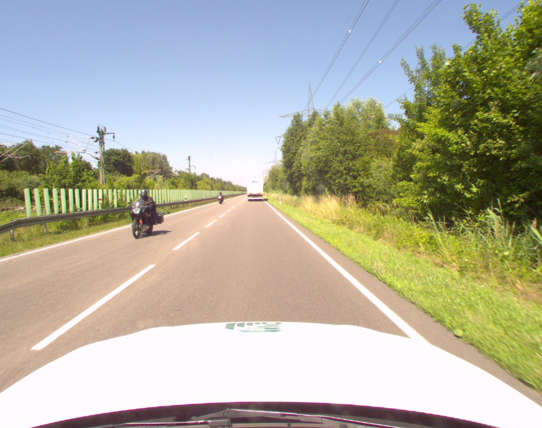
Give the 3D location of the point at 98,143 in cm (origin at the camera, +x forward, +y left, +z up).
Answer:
(3709, 1919, 777)

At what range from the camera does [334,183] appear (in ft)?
88.6

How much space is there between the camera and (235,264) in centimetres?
744

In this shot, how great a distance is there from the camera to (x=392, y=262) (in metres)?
6.90

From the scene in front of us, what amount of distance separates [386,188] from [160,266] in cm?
1230

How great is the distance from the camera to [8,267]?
7178 mm

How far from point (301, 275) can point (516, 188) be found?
7128 mm

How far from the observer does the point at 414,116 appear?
660 inches

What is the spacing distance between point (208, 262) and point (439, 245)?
6.10 m

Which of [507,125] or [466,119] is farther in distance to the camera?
[466,119]

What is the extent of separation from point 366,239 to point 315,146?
21977mm

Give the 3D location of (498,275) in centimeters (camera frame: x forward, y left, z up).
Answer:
(649, -397, -104)

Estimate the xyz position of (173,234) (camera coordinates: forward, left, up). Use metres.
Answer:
(12.77, 3.64, -0.74)

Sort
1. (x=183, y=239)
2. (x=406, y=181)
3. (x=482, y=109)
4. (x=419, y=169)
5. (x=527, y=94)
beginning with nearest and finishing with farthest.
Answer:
(x=527, y=94) < (x=482, y=109) < (x=183, y=239) < (x=419, y=169) < (x=406, y=181)

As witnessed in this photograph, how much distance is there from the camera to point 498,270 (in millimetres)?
6405

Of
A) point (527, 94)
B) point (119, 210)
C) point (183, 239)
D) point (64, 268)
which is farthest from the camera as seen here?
point (119, 210)

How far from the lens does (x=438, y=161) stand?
36.7 feet

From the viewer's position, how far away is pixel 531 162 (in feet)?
27.9

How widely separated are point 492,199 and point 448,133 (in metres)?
2.36

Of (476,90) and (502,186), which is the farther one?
(502,186)

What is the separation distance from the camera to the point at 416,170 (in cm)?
1306

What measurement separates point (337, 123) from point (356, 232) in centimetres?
1574

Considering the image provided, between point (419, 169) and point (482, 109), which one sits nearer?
point (482, 109)
